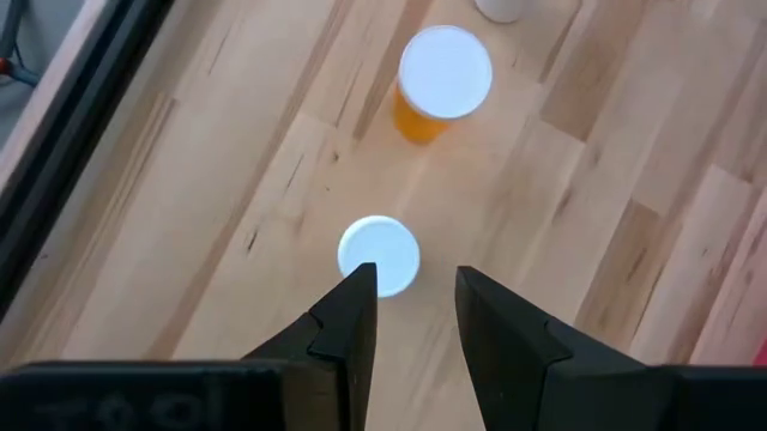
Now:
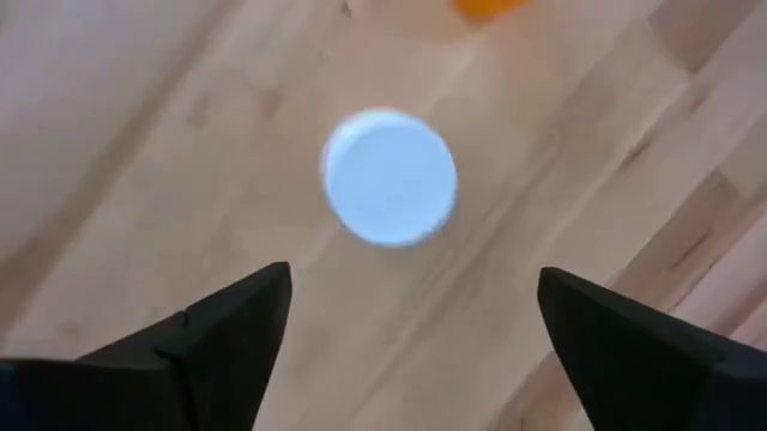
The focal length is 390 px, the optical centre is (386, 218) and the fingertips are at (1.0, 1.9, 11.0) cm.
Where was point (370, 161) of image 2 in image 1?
[363, 247]
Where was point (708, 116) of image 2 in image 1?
[608, 165]
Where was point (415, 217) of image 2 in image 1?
[398, 277]
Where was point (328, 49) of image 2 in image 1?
[329, 184]
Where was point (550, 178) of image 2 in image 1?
[506, 233]
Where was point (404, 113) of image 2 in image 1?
[382, 215]
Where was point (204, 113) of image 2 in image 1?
[255, 241]
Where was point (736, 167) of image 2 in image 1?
[646, 195]
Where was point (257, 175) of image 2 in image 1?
[295, 275]
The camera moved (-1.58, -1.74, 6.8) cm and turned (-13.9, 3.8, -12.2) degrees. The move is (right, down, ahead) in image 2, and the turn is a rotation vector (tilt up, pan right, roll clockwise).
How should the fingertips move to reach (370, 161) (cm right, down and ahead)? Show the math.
Same point in image 1: (363, 247)
Lens distortion: small
Corrected for the turn = (363, 247) rotated by (13.9, -3.8, 12.2) degrees = (341, 144)
Disparity in x = 341 - 370 = -29 px
Pixels from centre = 341 - 386 = -45 px
Depth = (focal length × move right - pixels from centre × move ahead) / disparity = (390 × (-1.58) - (-45) × 6.8) / (-29) = (-616.2 - (-306)) / (-29) = -310.2 / (-29) = 10.7 cm
Right of the camera = (x - centre x) × depth / focal length = (370 - 386) × 10.7 / 390 = -0.4 cm
Down from the camera = (y - centre y) × depth / focal length = (161 - 218) × 10.7 / 390 = -1.6 cm
Offset = (right, down, depth) - fingertips = (-0.4, -1.6, 10.7) - (1.0, 1.9, 11.0) = (-1.4, -3.5, -0.3) cm
Would the fingertips close on that exact spot? no
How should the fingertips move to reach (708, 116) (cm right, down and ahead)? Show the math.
Same point in image 1: (608, 165)
Lens distortion: small
Corrected for the turn = (608, 165) rotated by (13.9, -3.8, 12.2) degrees = (601, 116)
Disparity in x = 601 - 708 = -107 px
Pixels from centre = 601 - 386 = 215 px
Depth = (focal length × move right - pixels from centre × move ahead) / disparity = (390 × (-1.58) - 215 × 6.8) / (-107) = (-616.2 - 1462) / (-107) = -2078.2 / (-107) = 19.4 cm
Right of the camera ≈ 16.3 cm
Down from the camera ≈ -5.1 cm
Offset = (right, down, depth) - fingertips = (16.3, -5.1, 19.4) - (1.0, 1.9, 11.0) = (15.3, -7.0, 8.4) cm
Would the fingertips close on that exact spot? no
